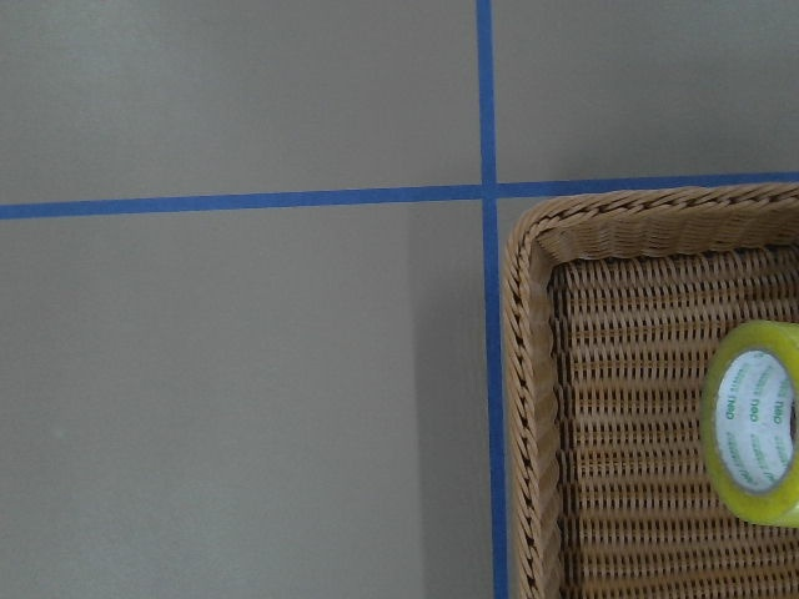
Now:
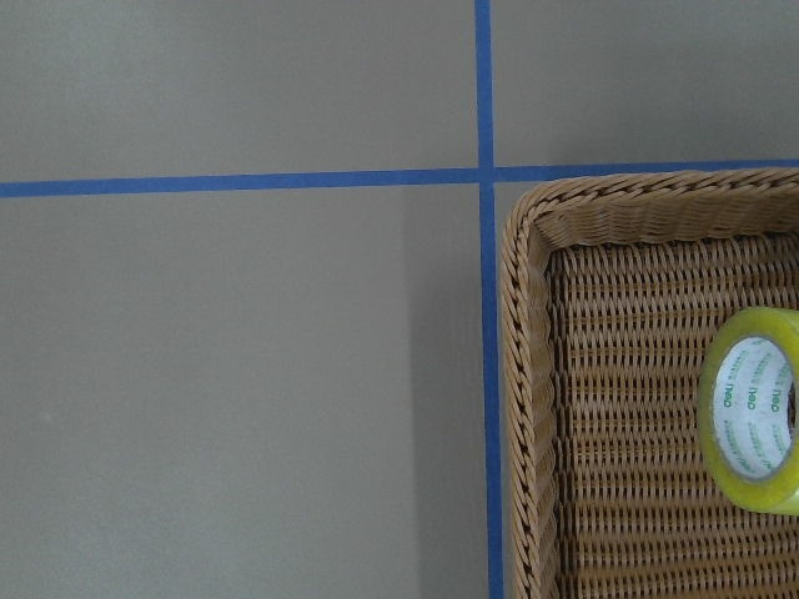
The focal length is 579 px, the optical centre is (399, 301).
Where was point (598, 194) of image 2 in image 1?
[599, 210]
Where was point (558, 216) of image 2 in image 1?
[559, 233]
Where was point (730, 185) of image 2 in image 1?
[730, 200]
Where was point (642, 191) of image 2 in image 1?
[642, 207]
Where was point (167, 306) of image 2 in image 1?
[177, 322]
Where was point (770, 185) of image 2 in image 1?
[770, 200]
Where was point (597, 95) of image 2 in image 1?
[597, 111]
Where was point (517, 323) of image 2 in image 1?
[519, 339]
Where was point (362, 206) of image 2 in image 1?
[367, 223]
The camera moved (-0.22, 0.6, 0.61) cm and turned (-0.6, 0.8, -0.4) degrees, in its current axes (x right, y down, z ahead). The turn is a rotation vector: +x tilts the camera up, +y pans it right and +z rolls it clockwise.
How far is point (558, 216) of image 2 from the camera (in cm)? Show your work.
Match in image 1: (559, 233)
Lens distortion: small
Without the rotation = (559, 233) rotated by (0.6, -0.8, 0.4) degrees = (551, 228)
Shift in y = 228 − 216 = 12 px
Pixels from centre = 228 − 301 = -73 px
Depth = (focal length × move down − pixels from centre × move ahead) / shift = (579 × 0.6 − (-73) × 0.61) / 12 = (347.4 − (-44.53)) / 12 = 391.93 / 12 = 32.7 cm
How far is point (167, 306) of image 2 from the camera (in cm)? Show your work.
Match in image 1: (177, 322)
Lens distortion: small
Without the rotation = (177, 322) rotated by (0.6, -0.8, 0.4) degrees = (168, 314)
Shift in y = 314 − 306 = 8 px, too small to triangulate
Depth ≈ 39.7 cm
